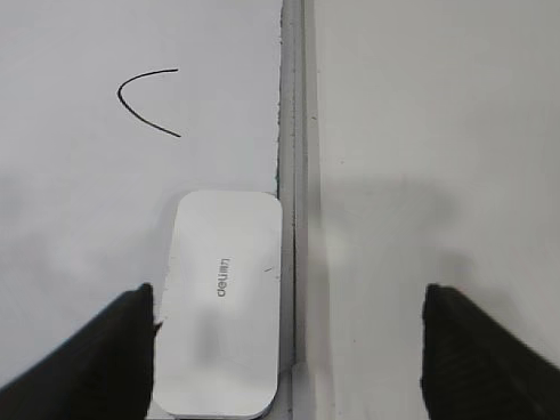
What distance is the spot at column 375, row 353 from the camera at? I need it in cm.

31.8 cm

Looking at this photo, what's the depth of the spot at column 7, row 148? I need it in cm.

38.3 cm

I want to know how far the spot at column 347, row 198 is from the camera. I need it in cm.

38.0 cm

I'd like the distance from the camera to the spot at column 175, row 6. I need it in cm.

48.1 cm

What distance is there between the spot at column 7, row 148 and the spot at column 448, row 386? I need it in cm.

35.9 cm

Straight-line distance, the spot at column 62, row 137 to the spot at column 347, row 198? I need it in cm.

20.0 cm

Who's closer to the camera, the spot at column 10, row 137 or the spot at column 448, row 386?

the spot at column 448, row 386

